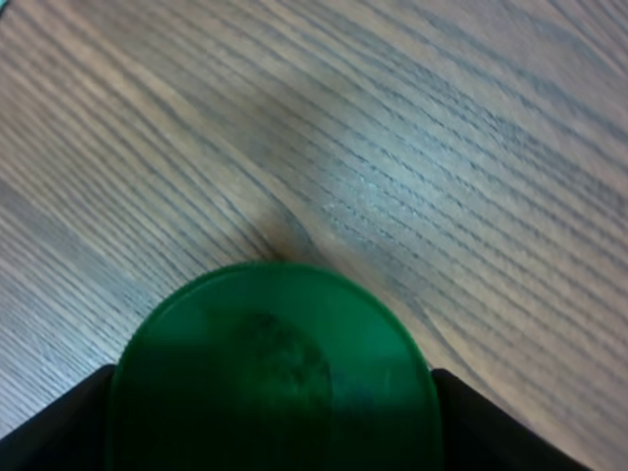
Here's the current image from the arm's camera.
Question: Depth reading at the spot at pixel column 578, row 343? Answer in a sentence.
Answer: The camera sees the spot at pixel column 578, row 343 at a depth of 18.7 cm.

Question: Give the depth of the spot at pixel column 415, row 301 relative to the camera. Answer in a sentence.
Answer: The distance between the lens and the spot at pixel column 415, row 301 is 18.1 cm.

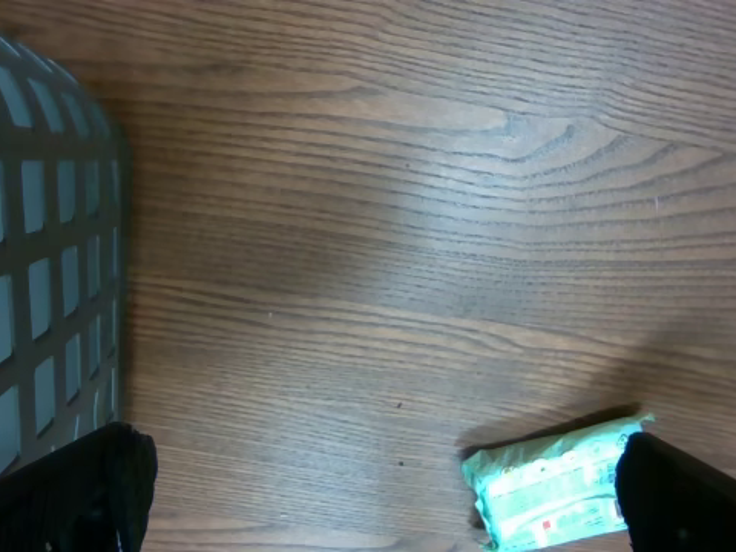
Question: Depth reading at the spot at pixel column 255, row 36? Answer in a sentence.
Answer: The camera sees the spot at pixel column 255, row 36 at a depth of 26.2 cm.

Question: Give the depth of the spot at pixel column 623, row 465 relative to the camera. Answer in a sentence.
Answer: The distance between the lens and the spot at pixel column 623, row 465 is 9.3 cm.

